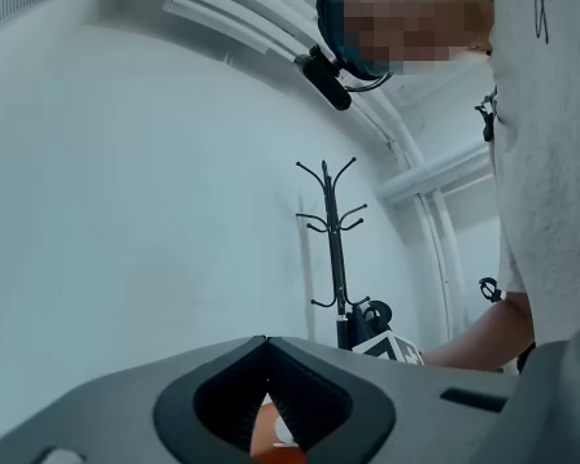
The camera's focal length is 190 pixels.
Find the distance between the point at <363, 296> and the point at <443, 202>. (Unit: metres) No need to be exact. ~1.25 metres
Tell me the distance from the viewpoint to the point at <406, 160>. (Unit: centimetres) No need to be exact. ~190 centimetres
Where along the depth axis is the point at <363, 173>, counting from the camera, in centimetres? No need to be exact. ~184 centimetres
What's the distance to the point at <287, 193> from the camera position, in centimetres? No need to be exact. ~106 centimetres
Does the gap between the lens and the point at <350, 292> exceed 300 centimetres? nope
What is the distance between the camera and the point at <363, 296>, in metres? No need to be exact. ~1.21 metres
